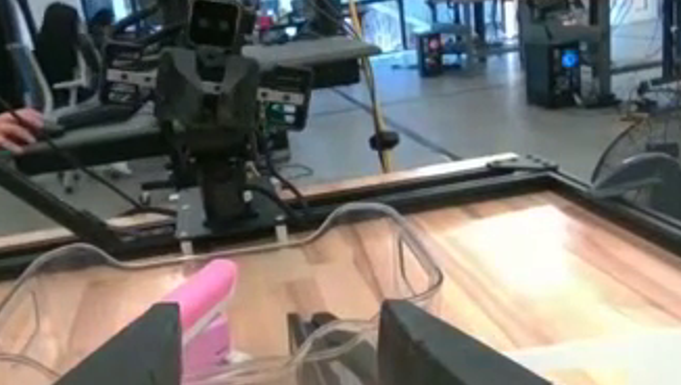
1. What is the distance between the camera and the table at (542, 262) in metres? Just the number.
0.633
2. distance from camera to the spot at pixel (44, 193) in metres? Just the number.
0.711
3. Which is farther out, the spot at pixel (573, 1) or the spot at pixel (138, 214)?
spot at pixel (573, 1)
